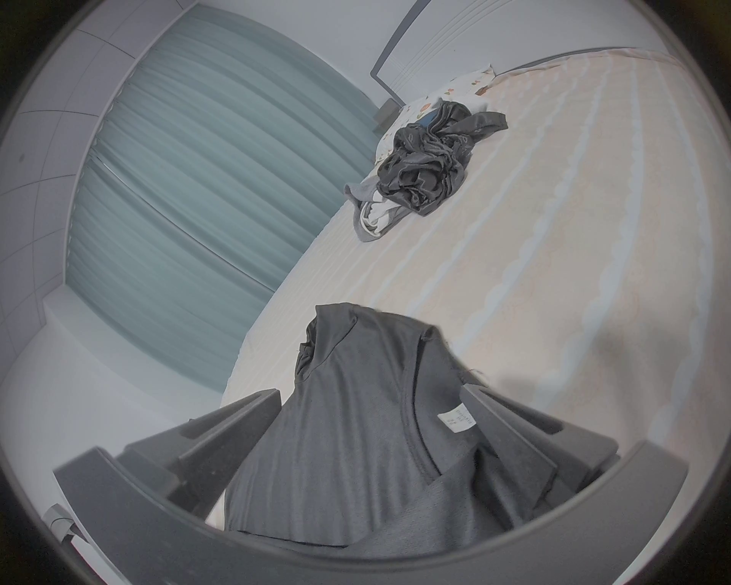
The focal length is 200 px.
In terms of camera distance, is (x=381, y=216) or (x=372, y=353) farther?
(x=381, y=216)

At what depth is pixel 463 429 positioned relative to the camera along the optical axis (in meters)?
0.10

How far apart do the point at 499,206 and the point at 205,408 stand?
2.85 m

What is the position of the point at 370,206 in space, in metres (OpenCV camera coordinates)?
(0.011, -0.182, 0.395)

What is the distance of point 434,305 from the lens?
0.20 metres

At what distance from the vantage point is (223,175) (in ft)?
3.69

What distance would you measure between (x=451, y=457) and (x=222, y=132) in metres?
1.89

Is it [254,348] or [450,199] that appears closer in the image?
[450,199]

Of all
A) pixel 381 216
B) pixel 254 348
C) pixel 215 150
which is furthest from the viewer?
pixel 215 150

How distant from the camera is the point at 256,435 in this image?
6.5cm

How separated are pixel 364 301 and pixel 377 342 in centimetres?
9.9

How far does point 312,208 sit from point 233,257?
756 mm

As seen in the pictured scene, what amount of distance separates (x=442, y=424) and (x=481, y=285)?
0.12 meters

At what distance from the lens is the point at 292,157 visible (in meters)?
1.22

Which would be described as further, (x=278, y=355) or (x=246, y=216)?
(x=246, y=216)

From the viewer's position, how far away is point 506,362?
11.8 centimetres

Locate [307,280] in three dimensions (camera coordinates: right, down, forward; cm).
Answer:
(-21.8, -4.7, 71.7)

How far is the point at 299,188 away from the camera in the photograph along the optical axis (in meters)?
1.34

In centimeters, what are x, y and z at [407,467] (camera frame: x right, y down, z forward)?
(3.2, 13.3, 11.8)

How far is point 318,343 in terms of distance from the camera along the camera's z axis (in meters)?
0.32

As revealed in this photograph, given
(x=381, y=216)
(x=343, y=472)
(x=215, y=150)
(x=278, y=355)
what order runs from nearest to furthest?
(x=343, y=472) → (x=381, y=216) → (x=278, y=355) → (x=215, y=150)

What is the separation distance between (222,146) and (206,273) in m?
1.01

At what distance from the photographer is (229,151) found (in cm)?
105.8
